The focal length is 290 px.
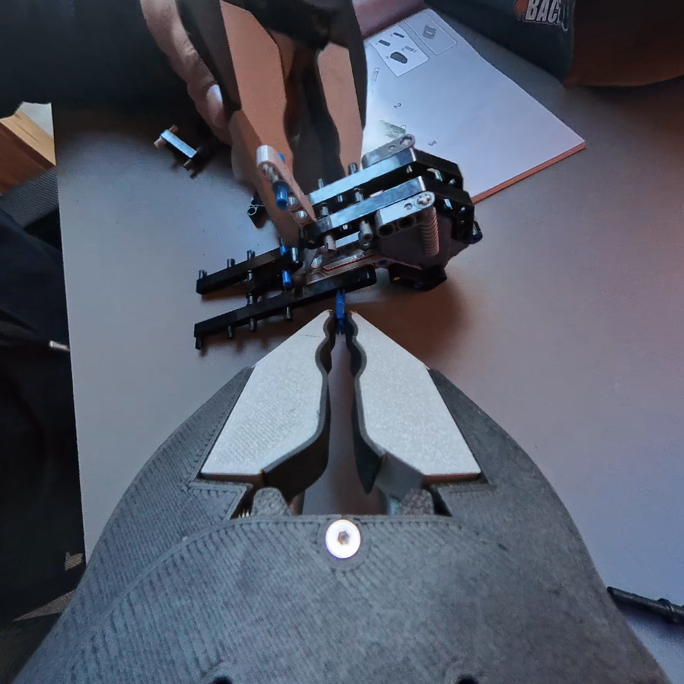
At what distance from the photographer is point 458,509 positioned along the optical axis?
5.8cm

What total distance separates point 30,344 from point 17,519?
14.2cm

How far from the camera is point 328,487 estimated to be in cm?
14.2

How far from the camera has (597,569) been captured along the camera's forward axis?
4.45 inches

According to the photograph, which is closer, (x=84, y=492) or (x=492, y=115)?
(x=84, y=492)

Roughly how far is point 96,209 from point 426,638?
34.3 cm

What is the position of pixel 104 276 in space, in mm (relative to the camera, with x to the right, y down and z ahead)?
(-182, -50, 220)

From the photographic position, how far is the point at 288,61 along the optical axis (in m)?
0.16

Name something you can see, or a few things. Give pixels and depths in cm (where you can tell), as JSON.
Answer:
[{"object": "model", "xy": [400, 222], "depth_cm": 11.3}, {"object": "blue pin", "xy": [340, 309]}, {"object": "black rod", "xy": [648, 607], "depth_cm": 10.3}]

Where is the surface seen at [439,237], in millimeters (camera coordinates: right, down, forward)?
(43, -46, 125)

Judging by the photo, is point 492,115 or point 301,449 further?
point 492,115

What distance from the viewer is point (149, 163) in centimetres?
25.4

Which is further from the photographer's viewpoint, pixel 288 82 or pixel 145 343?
pixel 145 343

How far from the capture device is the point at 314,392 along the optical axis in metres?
0.09

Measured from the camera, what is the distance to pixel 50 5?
22.1 centimetres

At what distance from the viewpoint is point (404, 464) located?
66mm

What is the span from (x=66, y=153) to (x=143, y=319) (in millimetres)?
235

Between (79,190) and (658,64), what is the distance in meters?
0.43
